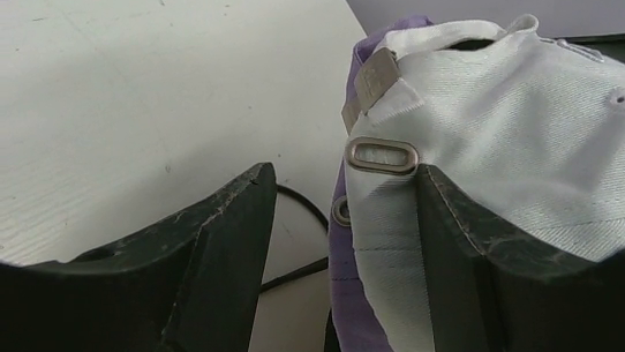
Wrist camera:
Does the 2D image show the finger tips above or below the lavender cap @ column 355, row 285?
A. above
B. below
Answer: A.
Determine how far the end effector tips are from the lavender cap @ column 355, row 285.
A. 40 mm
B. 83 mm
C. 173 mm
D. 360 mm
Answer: A.
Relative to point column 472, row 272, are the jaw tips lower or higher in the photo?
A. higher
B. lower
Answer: A.
